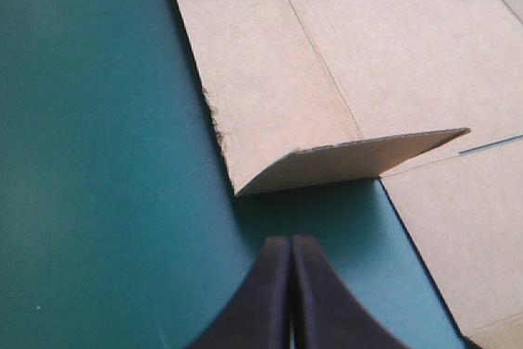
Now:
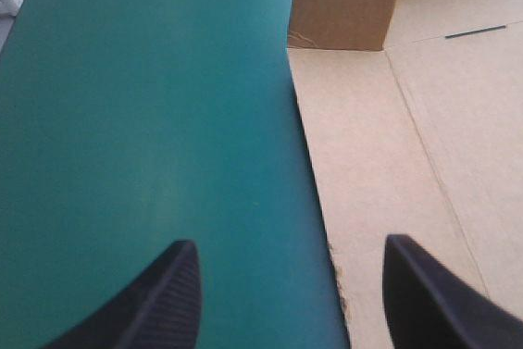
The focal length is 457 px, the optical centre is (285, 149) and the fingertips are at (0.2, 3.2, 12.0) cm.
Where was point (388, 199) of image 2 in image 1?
[264, 54]
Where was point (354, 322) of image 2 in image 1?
[230, 151]
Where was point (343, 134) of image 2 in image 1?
out of view
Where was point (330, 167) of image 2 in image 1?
[204, 24]
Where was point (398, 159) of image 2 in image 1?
[273, 24]
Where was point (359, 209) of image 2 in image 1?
[234, 60]
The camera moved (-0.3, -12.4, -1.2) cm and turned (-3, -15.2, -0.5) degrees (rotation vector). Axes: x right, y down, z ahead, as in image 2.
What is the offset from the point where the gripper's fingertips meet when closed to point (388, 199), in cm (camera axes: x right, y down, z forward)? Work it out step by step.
Match in image 1: (264, 54)
Lens distortion: small
With the camera's turn undone = (264, 54) rotated by (3, 15.2, 0.5) degrees = (388, 26)
Disparity in y = 26 − 199 = -173 px
Pixels from centre = 26 − 149 = -123 px
Depth = (focal length × move down − pixels from centre × move ahead) ÷ disparity = (457 × (-12.4) − (-123) × (-1.2)) ÷ (-173) = (-5666.8 − 147.6) ÷ (-173) = -5814.4 ÷ (-173) = 33.6 cm
Right of the camera = (x − centre x) × depth ÷ focal length = (388 − 285) × 33.6 ÷ 457 = 7.6 cm
Down from the camera = (y − centre y) × depth ÷ focal length = (199 − 149) × 33.6 ÷ 457 = 3.7 cm
From the fingertips = (right, down, depth) − fingertips = (7.6, 3.7, 33.6) − (0.2, 3.2, 12.0) = (7.4, 0.5, 21.6) cm
Between the fingers? no
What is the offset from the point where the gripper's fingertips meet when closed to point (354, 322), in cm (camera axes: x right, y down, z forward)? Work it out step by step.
Match in image 1: (230, 151)
Lens distortion: small
With the camera's turn undone = (230, 151) rotated by (3, 15.2, 0.5) degrees = (352, 127)
Disparity in y = 127 − 322 = -195 px
Pixels from centre = 127 − 149 = -22 px
Depth = (focal length × move down − pixels from centre × move ahead) ÷ disparity = (457 × (-12.4) − (-22) × (-1.2)) ÷ (-195) = (-5666.8 − 26.4) ÷ (-195) = -5693.2 ÷ (-195) = 29.2 cm
Right of the camera = (x − centre x) × depth ÷ focal length = (354 − 285) × 29.2 ÷ 457 = 4.4 cm
Down from the camera = (y − centre y) × depth ÷ focal length = (322 − 149) × 29.2 ÷ 457 = 11.1 cm
From the fingertips = (right, down, depth) − fingertips = (4.4, 11.1, 29.2) − (0.2, 3.2, 12.0) = (4.2, 7.9, 17.2) cm
Between the fingers? no
